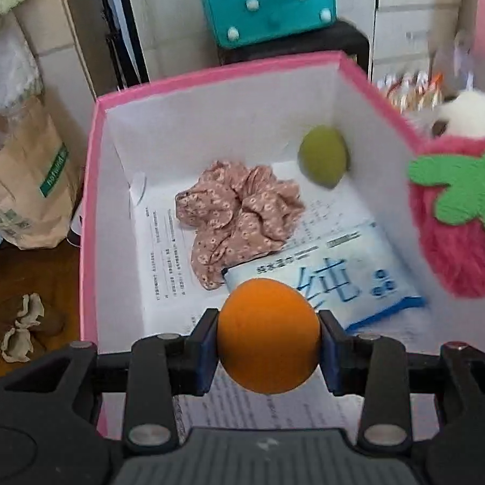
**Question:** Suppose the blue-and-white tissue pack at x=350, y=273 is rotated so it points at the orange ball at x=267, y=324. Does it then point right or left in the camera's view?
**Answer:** left

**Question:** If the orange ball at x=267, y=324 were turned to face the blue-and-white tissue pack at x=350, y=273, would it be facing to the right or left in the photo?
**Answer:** right

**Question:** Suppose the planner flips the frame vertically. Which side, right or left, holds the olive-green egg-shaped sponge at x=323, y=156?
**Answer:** right

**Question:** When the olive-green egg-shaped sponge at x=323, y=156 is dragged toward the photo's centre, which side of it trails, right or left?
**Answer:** right

